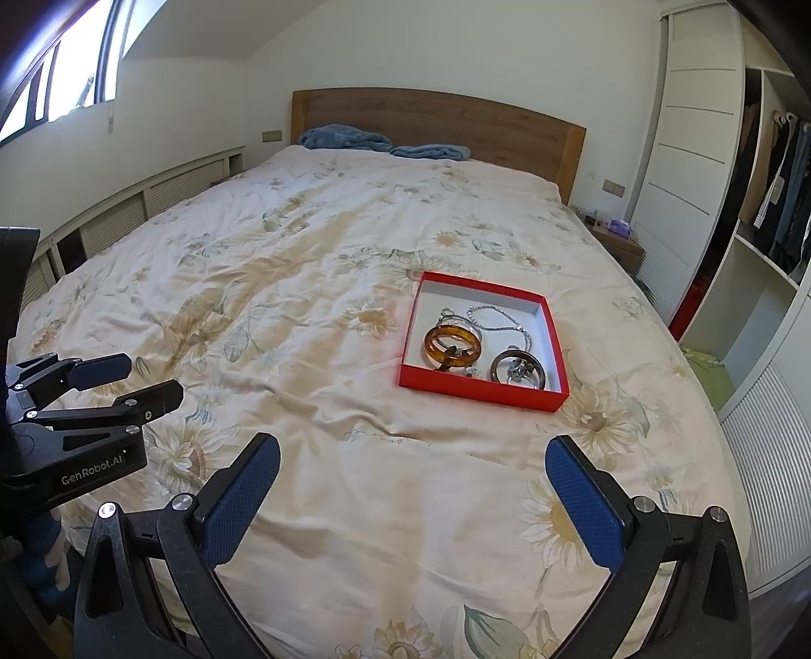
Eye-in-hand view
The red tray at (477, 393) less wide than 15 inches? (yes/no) yes
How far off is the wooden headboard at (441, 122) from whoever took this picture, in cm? about 150.1 centimetres
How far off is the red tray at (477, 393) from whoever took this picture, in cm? about 34.9 centimetres
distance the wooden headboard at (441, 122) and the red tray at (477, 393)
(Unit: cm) about 179.6 centimetres
